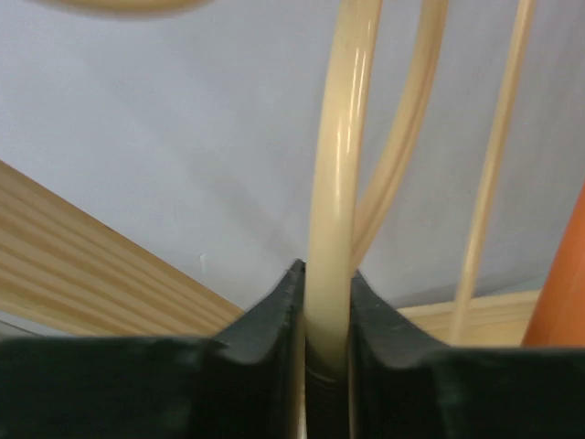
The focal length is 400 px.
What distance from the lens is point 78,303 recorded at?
0.571ft

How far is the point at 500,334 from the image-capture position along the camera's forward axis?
46.5 centimetres

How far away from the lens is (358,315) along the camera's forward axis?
0.091 meters

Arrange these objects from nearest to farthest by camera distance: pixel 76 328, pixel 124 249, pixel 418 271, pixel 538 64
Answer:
pixel 76 328
pixel 124 249
pixel 538 64
pixel 418 271

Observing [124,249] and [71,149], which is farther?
[71,149]

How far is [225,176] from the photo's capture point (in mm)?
361

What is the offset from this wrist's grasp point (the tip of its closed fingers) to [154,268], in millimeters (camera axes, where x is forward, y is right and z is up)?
(64, -84, -6)

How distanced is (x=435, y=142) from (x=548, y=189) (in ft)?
0.525

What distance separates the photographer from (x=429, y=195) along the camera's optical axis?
402 mm

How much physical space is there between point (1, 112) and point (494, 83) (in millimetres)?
373

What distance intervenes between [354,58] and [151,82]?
0.238 metres

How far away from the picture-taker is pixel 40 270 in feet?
0.535

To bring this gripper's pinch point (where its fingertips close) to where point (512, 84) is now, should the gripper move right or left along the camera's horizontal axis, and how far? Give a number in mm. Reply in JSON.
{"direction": "right", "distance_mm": 168}

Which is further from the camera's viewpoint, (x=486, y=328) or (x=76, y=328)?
(x=486, y=328)

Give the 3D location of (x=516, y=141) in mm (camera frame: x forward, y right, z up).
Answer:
(353, 210, 73)

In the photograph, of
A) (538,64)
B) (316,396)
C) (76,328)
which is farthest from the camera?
(538,64)

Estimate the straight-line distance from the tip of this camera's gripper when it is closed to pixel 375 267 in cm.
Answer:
36.0

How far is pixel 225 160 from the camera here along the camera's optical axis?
1.137 feet

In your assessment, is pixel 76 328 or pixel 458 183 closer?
pixel 76 328

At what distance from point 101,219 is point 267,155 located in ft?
0.561

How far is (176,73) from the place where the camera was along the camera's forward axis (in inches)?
11.18

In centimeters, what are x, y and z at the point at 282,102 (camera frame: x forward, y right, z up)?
(30.9, -0.7, 9.1)

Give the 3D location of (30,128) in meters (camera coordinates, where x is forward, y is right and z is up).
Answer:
(0.306, -0.193, 0.067)

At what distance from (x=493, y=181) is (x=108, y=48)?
0.358m

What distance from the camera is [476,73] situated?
30.1cm

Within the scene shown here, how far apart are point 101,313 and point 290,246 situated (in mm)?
276

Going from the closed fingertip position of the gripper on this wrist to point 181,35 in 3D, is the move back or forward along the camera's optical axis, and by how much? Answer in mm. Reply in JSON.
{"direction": "forward", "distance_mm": 116}
